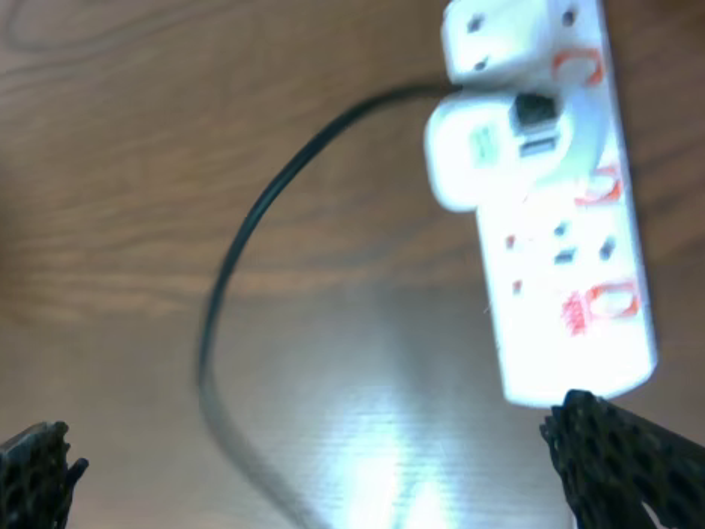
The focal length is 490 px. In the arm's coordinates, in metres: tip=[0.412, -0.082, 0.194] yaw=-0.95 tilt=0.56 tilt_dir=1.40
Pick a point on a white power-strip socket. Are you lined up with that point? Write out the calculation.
White power-strip socket: pixel (524, 44)
Going straight down, the gripper lands at: (436, 316)
Gap right in the image ≈ 0.044 m
Gap up in the image ≈ 0.133 m
Image right, in the arm's axes = (cos(yaw), sin(yaw)) = (cos(-0.95), sin(-0.95)) = (0.582, -0.813)
Image up, in the arm's axes = (-sin(yaw), cos(yaw)) = (0.813, 0.582)
Move = gap right · image right + gap up · image up = 0.044 · (0.582, -0.813) + 0.133 · (0.813, 0.582) = (0.134, 0.042) m
Goal = tip + move = (0.412, -0.082) + (0.134, 0.042) = (0.546, -0.040) m
Distance to move = √(0.134² + 0.042²) = 0.140 m
Lined up (within 0.02 m)? 0.140 ≥ 0.02, so no
